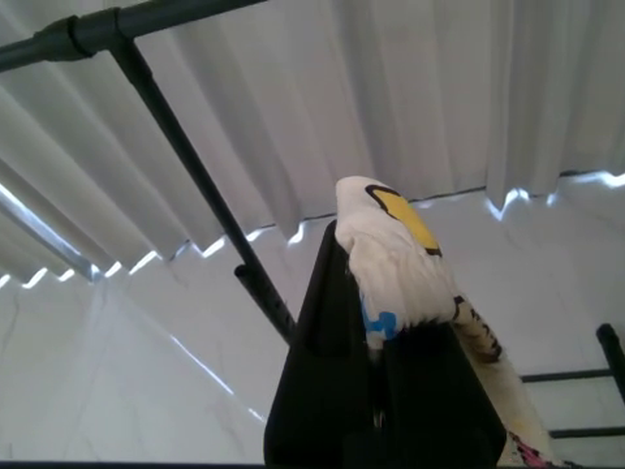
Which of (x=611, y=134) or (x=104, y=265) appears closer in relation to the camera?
(x=611, y=134)

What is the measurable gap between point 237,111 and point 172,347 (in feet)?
2.75

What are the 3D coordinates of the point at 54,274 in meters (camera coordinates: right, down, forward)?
(-1.118, 0.174, 1.841)

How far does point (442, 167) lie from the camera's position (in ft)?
4.81

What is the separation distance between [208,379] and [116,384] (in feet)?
1.14

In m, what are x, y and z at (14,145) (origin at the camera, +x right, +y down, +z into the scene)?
(-0.947, -0.284, 1.359)

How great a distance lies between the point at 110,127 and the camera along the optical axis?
1299 mm

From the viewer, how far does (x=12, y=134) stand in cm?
133.0

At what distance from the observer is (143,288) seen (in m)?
1.69

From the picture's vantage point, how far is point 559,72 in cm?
112.4

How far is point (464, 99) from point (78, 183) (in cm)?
130.9

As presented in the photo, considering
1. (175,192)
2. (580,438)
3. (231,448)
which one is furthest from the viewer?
(175,192)

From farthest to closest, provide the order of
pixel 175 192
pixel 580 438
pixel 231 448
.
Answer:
pixel 175 192 > pixel 231 448 > pixel 580 438

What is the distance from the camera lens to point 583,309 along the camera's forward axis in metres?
1.20

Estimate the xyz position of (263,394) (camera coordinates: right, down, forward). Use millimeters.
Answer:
(-150, 491, 1294)

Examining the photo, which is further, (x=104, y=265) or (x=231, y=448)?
(x=104, y=265)

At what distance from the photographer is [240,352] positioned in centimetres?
140.8

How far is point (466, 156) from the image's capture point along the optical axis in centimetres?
142.5

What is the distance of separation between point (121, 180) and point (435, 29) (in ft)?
3.67

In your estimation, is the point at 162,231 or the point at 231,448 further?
the point at 162,231

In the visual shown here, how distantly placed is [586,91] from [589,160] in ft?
1.01

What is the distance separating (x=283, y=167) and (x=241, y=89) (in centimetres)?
32.8

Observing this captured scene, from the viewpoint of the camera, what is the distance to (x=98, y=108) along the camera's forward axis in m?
1.26
